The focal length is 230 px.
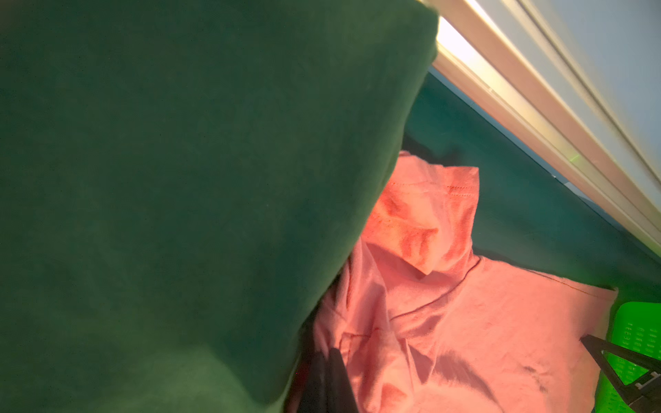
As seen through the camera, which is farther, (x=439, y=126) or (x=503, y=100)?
(x=439, y=126)

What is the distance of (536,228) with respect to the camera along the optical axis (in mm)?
268

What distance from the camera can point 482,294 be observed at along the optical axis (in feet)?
0.728

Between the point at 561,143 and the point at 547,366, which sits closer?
the point at 561,143

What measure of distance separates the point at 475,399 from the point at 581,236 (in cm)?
26.7

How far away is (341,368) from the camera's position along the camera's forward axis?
0.080 metres

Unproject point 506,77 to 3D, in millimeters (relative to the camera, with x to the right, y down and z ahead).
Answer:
(88, -66, 113)

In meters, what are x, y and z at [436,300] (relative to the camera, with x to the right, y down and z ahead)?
(0.085, 0.056, 0.178)

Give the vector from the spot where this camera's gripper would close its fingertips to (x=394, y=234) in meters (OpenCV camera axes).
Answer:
(0.045, -0.043, 0.058)

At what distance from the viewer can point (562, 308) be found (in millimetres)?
302

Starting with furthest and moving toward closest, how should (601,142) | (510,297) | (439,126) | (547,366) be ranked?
(547,366) → (510,297) → (439,126) → (601,142)

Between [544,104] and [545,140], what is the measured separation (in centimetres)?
3.0

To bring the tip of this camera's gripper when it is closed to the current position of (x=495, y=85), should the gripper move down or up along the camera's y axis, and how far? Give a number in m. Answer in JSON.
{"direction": "up", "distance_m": 0.116}

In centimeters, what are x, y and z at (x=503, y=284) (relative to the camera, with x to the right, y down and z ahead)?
(18.6, 6.1, 24.1)

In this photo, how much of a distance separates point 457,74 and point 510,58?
0.021m

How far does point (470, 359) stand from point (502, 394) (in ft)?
0.236

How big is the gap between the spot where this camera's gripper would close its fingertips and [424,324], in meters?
0.110

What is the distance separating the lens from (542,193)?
0.879ft

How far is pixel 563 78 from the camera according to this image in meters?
0.117

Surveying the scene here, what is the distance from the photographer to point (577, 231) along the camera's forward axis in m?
0.308

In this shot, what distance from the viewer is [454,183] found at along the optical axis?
0.553 feet

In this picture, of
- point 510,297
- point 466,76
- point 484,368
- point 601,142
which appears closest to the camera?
point 466,76

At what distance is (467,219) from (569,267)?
26.2cm

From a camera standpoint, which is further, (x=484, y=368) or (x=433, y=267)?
(x=484, y=368)

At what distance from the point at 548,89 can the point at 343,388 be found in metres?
0.158

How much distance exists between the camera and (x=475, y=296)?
21.6 cm
